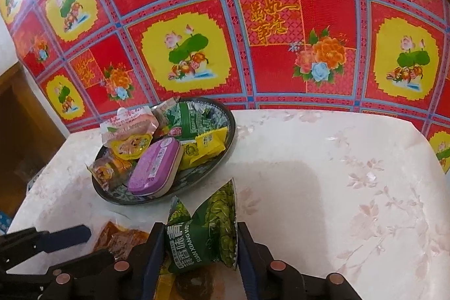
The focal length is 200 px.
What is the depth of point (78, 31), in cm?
20.6
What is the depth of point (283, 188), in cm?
15.5
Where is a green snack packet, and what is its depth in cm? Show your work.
Pixel: (203, 238)
Edge pixels: (166, 229), (236, 224)
Size in pixels = √((236 − 166)² + (229 − 224)²) = 70 px
True size ≈ 3.9 cm
Depth = focal length × true size / size in pixels = 200 × 3.9 / 70 = 11.1 cm
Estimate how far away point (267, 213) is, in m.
0.146
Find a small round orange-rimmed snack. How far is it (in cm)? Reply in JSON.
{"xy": [199, 289], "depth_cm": 12.1}
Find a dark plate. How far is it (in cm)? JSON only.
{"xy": [187, 178], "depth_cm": 17.8}
